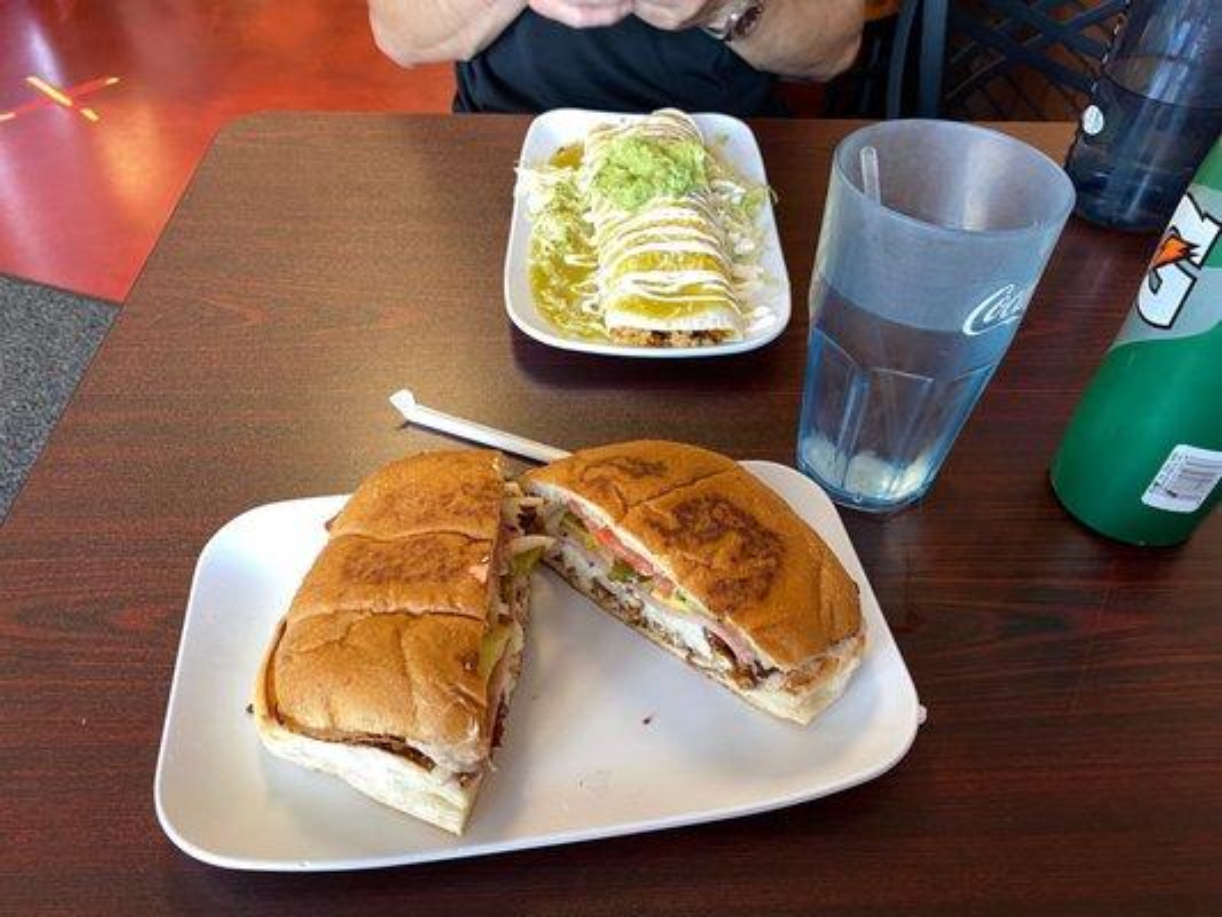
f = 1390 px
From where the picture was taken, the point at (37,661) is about 0.50 metres away.
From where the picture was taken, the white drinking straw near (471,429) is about 0.60 metres away.
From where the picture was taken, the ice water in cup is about 0.51 metres away.
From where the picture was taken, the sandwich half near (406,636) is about 0.47 metres away.
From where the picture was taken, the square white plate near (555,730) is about 0.50 metres away.
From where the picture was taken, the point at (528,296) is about 0.66 metres away.
